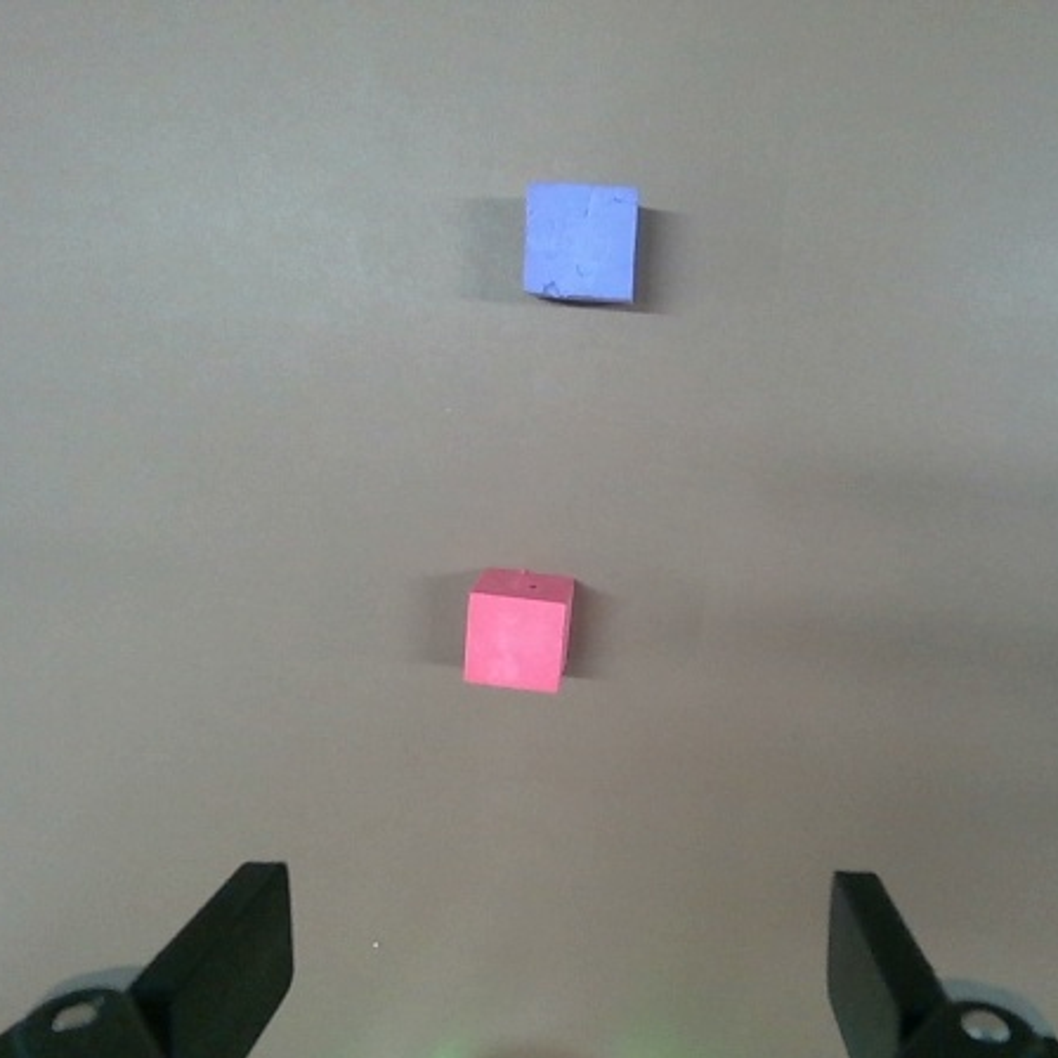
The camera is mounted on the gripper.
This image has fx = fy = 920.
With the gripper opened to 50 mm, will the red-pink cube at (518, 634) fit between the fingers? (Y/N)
N
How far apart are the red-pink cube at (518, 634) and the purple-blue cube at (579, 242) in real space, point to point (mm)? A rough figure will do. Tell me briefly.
Close to 232 mm.
